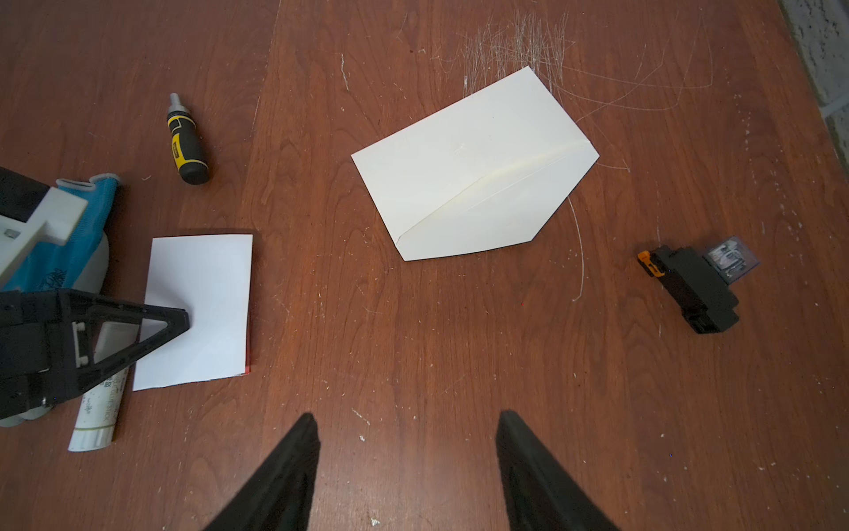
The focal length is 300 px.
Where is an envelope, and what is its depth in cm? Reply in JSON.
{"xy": [473, 175], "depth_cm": 30.2}
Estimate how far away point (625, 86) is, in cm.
31.9
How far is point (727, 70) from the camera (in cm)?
31.3
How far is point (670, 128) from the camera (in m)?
0.301
